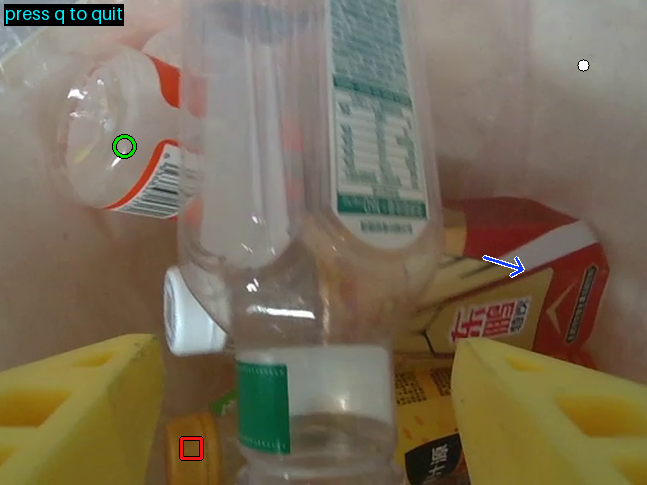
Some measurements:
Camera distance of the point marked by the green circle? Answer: I'd say 6.5 inches.
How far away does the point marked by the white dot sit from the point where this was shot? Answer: Looks like 7.0 inches.
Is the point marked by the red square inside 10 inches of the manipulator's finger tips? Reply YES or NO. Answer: YES
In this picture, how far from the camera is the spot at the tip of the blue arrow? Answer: Around 7.4 inches.
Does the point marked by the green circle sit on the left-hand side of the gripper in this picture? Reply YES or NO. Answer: YES
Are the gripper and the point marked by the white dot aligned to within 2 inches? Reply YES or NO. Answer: NO
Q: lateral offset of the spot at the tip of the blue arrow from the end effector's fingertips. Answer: That's 3.2 inches right.
